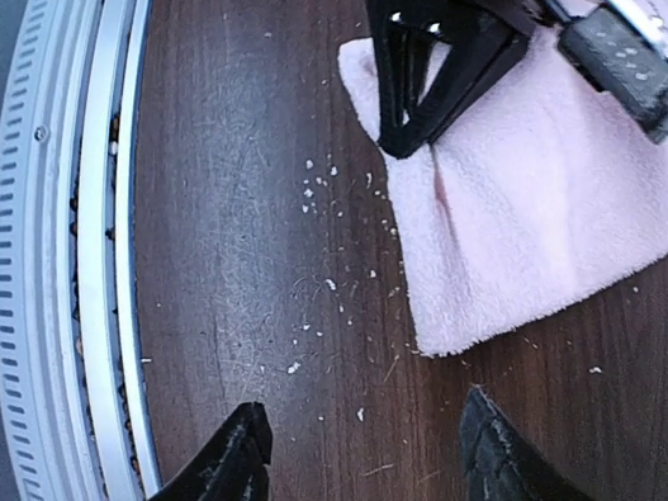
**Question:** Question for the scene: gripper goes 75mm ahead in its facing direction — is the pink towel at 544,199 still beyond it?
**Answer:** Yes

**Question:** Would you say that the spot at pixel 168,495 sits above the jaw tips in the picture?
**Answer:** No

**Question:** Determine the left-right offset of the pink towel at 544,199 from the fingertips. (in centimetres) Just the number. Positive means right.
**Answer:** 8.7

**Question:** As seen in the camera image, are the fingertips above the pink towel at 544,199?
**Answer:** No

